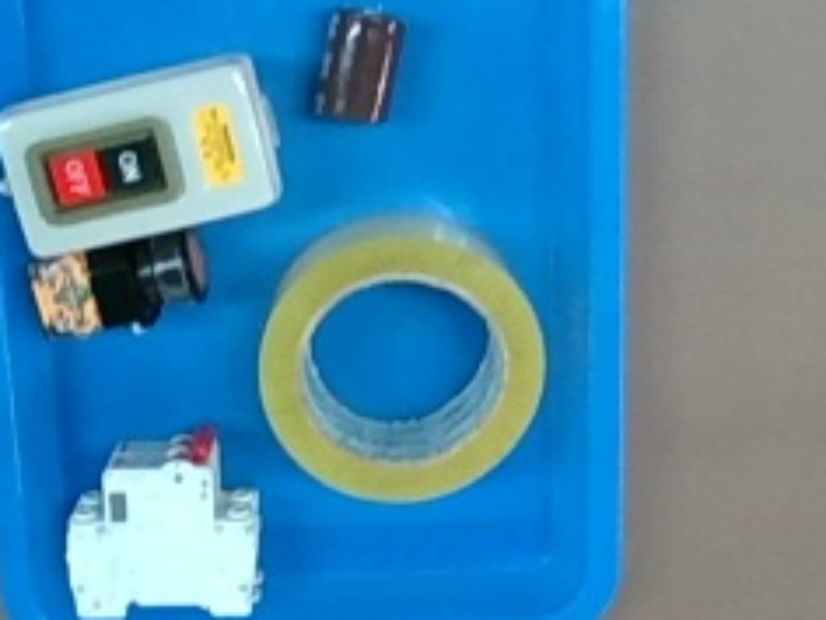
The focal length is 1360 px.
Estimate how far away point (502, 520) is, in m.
0.601
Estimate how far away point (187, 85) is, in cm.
50.5
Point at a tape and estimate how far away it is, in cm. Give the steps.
Pixel: (372, 457)
Edge pixels: (260, 360), (544, 360)
Span in pixels = 544 - 260 = 284 px
Real span ≈ 11.1 cm
Depth = focal length * real span / span in pixels = 1360 * 11.1 / 284 = 53.2 cm
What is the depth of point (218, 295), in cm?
57.7
